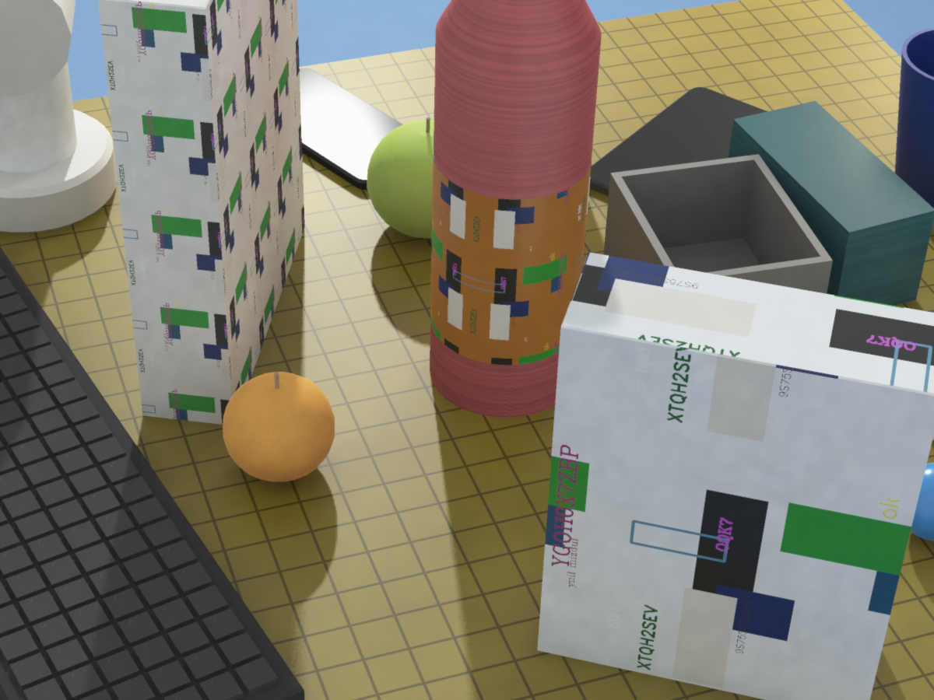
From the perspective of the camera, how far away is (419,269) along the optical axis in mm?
1228

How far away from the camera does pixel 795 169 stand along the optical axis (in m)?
1.20

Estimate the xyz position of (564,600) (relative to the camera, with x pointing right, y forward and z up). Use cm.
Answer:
(4.9, 94.5, -12.5)

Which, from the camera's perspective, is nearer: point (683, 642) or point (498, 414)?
point (683, 642)

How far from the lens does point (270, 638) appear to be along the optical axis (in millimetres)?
976

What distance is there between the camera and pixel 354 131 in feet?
4.39

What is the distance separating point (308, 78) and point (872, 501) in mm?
674

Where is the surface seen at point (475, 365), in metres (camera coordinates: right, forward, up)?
(0.005, 1.096, -0.009)

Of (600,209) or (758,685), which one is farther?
(600,209)

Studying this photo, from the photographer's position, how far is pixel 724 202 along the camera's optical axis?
123.7cm

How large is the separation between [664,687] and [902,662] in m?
0.13

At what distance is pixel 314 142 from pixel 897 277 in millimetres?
413

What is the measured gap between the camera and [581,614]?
948mm

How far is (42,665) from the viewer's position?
0.94m

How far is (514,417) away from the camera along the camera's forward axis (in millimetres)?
1116

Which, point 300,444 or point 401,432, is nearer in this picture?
point 300,444

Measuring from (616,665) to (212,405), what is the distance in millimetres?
289
